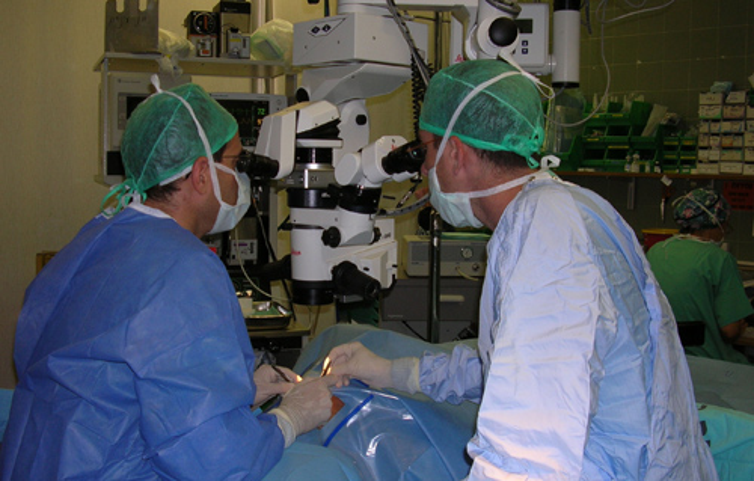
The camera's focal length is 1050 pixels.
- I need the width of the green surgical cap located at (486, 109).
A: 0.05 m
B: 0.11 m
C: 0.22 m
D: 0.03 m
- C
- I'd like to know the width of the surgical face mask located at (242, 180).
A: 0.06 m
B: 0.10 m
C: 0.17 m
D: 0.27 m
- C
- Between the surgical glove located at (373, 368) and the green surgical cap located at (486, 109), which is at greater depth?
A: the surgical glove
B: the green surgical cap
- A
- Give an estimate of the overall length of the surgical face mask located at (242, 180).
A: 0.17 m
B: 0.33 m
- B
